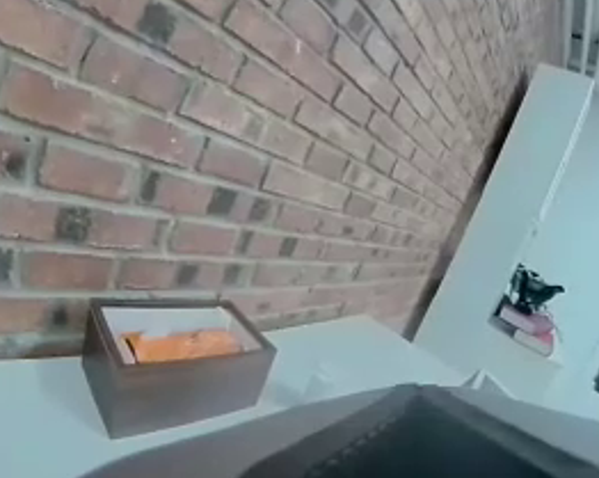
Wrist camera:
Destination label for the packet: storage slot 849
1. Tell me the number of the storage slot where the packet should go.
The packet should go in storage slot 849.
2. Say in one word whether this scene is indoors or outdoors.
Indoors
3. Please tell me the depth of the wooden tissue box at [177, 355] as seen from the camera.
39.1 cm
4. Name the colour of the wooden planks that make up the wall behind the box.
The wall is made of reddish bricks, not wooden planks.
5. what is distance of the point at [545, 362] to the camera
107.7 cm
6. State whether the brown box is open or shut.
Open
